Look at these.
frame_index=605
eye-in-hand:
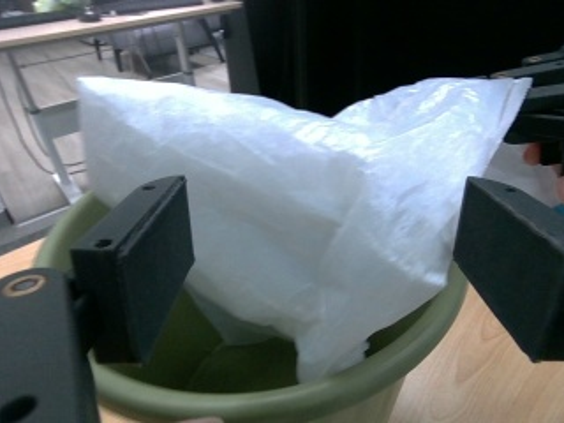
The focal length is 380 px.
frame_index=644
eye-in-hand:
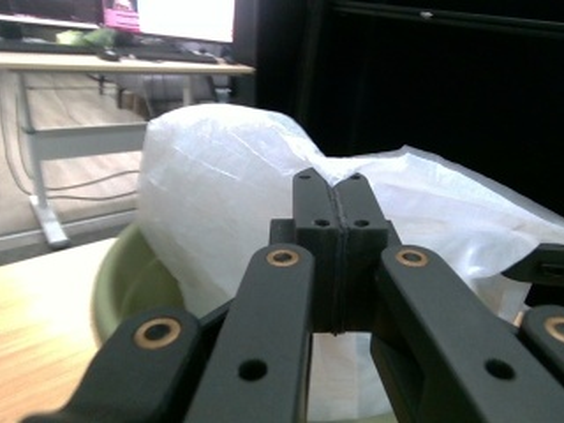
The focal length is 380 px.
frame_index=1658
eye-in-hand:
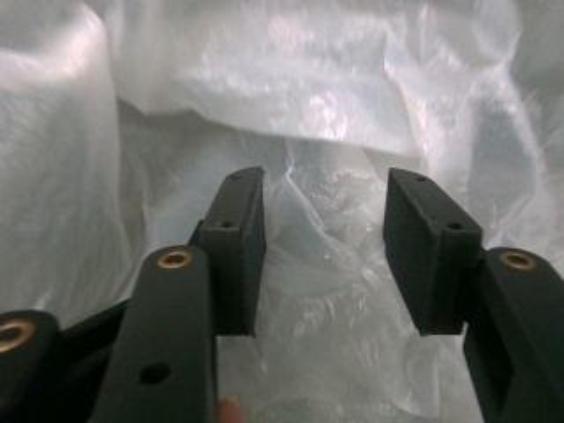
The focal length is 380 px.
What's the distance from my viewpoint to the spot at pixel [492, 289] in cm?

6.9 centimeters

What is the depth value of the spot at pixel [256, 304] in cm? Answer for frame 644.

6.4 centimeters

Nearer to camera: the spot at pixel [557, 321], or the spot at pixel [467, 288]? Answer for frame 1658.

The spot at pixel [557, 321]

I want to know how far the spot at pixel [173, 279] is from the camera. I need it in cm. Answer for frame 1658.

7.2 centimeters

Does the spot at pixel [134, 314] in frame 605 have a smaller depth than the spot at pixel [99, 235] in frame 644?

Yes

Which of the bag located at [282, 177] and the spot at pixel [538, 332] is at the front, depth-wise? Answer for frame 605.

The spot at pixel [538, 332]

